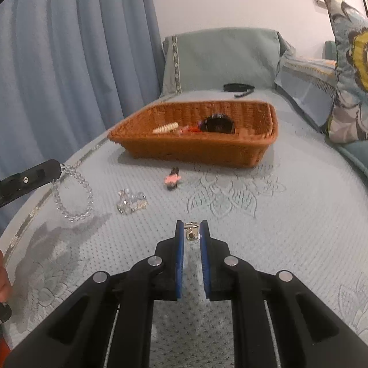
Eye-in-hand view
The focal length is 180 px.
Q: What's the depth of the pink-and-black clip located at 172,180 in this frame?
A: 24.3 centimetres.
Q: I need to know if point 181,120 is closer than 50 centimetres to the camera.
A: Yes.
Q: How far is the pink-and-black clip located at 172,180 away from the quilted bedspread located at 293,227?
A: 16.6 centimetres.
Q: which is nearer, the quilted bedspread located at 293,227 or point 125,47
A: The quilted bedspread located at 293,227.
